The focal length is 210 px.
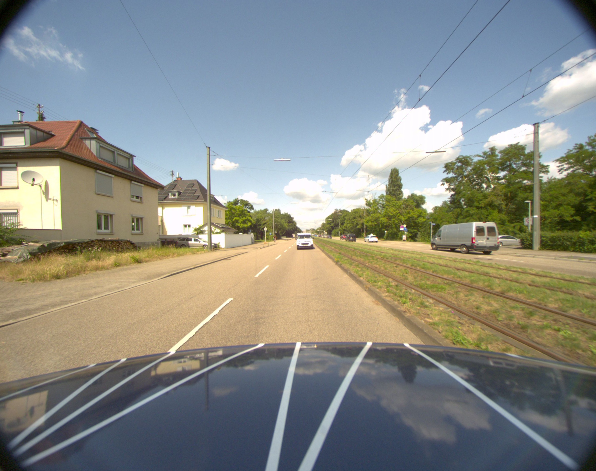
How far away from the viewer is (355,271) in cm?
779

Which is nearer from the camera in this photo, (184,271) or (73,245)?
(184,271)

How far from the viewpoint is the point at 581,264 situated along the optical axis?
1120 cm

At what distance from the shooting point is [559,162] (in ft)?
117

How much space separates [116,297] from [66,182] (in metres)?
13.4

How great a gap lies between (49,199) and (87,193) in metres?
1.94

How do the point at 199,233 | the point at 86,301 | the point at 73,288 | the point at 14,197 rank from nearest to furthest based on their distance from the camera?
the point at 86,301 < the point at 73,288 < the point at 14,197 < the point at 199,233

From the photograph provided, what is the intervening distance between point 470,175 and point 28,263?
5532 centimetres

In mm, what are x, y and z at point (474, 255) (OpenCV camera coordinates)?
(12961, 1309, 15523)

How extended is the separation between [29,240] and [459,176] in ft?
179

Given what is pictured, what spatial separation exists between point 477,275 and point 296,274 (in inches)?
252

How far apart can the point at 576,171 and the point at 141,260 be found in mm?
57575

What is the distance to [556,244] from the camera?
16.4 meters

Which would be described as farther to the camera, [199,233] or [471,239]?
[199,233]

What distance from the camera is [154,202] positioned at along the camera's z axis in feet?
71.8

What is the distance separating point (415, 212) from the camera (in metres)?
43.8

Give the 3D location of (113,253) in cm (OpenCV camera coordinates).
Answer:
(-1226, 103, 1383)

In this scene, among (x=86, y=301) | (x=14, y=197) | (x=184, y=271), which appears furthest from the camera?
(x=14, y=197)

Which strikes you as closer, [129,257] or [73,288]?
[73,288]

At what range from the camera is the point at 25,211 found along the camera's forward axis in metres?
13.5

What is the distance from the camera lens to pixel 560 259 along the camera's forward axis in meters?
12.9

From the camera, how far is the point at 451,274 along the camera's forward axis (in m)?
7.19

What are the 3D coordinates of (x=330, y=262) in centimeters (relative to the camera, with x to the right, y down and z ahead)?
(178, 141, 1174)
